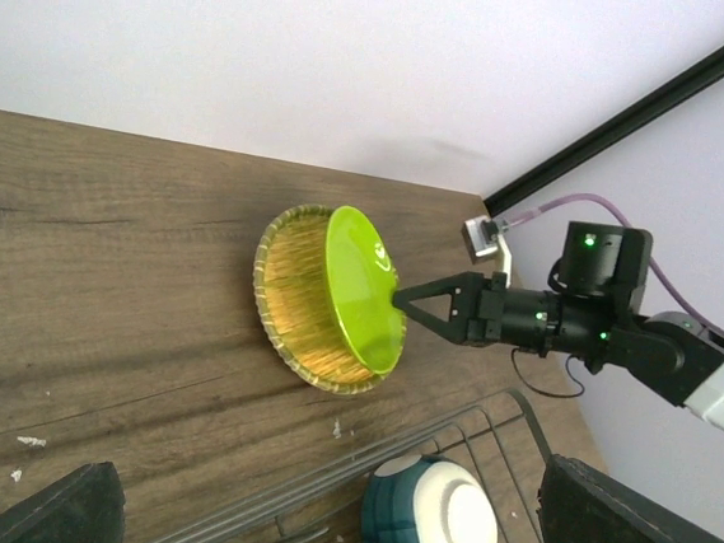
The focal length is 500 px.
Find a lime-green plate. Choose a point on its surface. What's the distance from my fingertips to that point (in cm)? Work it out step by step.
Where the fingertips would meet: at (331, 491), depth ≈ 9.5 cm
Lime-green plate: at (362, 274), depth ≈ 48.3 cm
Forward = object depth - fingertip depth = 48.3 - 9.5 = 38.8 cm
Right of the fingertips ≈ 3.2 cm
Down from the fingertips ≈ -6.9 cm
Distance = sqrt(forward^2 + right^2 + down^2) = sqrt(38.8^2 + 3.2^2 + (-6.9)^2) = 39.5 cm
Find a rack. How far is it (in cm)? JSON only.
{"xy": [288, 501], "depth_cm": 36.8}
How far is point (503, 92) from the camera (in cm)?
56.8
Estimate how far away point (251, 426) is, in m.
0.38
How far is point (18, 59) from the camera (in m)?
0.32
